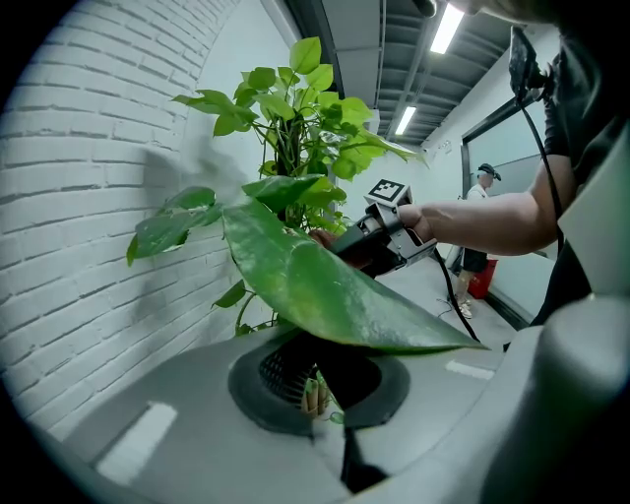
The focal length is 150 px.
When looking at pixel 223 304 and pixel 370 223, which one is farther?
pixel 223 304

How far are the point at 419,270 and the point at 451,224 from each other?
8.856ft

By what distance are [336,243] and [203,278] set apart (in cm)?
55.3

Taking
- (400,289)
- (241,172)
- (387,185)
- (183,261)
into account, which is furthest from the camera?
(400,289)

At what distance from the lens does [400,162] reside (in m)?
3.335

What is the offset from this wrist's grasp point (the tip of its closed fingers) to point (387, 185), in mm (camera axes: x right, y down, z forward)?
(123, -167, 133)

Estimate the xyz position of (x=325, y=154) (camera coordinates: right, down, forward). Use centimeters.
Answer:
(2.2, -20.2, 28.7)

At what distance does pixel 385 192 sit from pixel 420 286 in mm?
2213

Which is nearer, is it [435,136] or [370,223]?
[370,223]

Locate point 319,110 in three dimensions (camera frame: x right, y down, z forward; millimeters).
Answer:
(13, -435, 370)

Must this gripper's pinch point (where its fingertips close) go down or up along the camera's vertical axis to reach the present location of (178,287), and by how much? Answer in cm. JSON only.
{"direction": "down", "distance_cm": 8.6}

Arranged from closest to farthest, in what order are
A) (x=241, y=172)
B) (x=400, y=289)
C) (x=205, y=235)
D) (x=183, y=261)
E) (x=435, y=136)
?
(x=183, y=261), (x=205, y=235), (x=241, y=172), (x=400, y=289), (x=435, y=136)

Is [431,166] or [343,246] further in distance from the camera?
[431,166]

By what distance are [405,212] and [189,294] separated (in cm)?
69.3

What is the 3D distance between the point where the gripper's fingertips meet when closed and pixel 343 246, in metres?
0.162

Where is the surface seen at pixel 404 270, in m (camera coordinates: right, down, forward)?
(1.525, 0.381, 2.315)

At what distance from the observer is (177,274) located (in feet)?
1.305

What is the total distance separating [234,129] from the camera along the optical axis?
0.406 m

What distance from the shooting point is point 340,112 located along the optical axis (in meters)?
0.340

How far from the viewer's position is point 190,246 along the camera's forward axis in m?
0.442

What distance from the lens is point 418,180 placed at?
3.222m

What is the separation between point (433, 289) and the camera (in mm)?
1735

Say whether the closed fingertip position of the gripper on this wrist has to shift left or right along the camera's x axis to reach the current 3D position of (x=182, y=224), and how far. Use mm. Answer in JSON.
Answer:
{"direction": "left", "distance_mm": 203}

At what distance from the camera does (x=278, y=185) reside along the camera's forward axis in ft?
0.666

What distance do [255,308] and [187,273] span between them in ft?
1.680

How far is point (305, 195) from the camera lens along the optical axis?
0.332 m

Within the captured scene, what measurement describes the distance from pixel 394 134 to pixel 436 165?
1.249 meters
